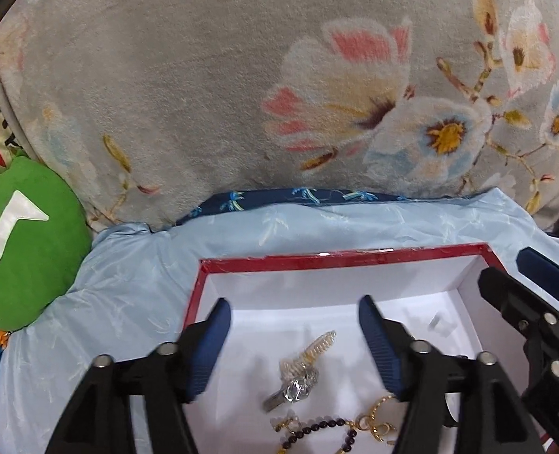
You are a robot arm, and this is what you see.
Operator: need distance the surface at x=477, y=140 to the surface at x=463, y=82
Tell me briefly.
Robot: Going straight from the surface at x=477, y=140 to the surface at x=463, y=82 covers 115 millimetres.
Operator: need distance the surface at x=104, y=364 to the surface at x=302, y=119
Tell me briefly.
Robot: Going straight from the surface at x=104, y=364 to the surface at x=302, y=119 covers 293 millimetres.
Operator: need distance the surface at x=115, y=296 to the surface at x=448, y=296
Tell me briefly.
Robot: Going straight from the surface at x=115, y=296 to the surface at x=448, y=296 covers 468 millimetres.
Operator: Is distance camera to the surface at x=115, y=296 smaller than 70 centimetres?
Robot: yes
